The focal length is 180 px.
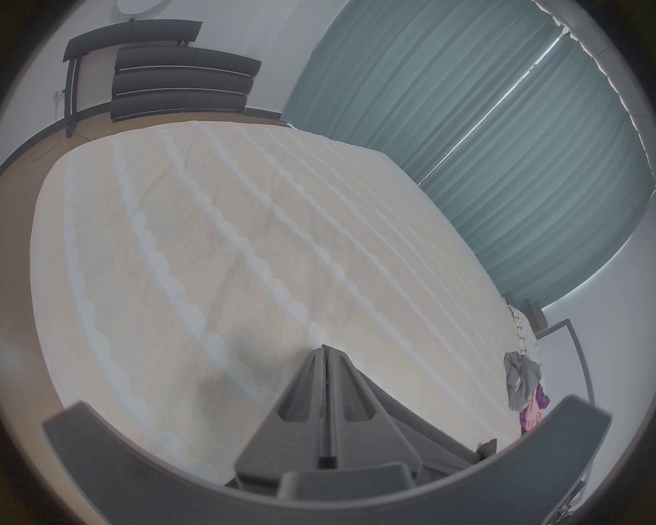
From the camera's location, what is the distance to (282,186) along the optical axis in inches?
10.63

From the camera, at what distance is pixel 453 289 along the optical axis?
416 mm

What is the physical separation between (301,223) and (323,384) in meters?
0.206

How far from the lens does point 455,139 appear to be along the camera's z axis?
1018 millimetres

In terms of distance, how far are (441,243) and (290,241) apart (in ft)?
1.932

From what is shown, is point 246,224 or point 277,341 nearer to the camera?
point 277,341

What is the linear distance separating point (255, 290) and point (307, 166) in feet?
0.988

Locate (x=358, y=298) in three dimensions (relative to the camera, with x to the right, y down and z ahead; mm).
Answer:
(39, 46, 222)

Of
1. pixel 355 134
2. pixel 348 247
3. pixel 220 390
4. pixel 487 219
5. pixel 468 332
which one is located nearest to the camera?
pixel 220 390

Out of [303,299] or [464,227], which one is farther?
[464,227]

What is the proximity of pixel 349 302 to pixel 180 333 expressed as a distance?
174 millimetres

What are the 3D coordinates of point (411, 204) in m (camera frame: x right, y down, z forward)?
(0.323, -0.220, 0.628)

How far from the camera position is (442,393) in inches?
8.06

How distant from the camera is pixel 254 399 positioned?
0.355 ft

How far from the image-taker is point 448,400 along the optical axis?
0.201 meters

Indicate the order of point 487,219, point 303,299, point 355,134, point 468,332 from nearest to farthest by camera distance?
point 303,299 < point 468,332 < point 487,219 < point 355,134

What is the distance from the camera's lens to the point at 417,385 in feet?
0.630

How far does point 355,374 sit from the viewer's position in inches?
2.80

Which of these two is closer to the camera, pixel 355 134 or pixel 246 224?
pixel 246 224

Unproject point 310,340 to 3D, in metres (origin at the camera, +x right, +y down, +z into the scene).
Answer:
(-0.017, 0.075, 0.160)

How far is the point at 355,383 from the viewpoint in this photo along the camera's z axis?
0.216 feet

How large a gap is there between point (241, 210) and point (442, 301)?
41.3 centimetres

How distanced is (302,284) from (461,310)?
42.8cm
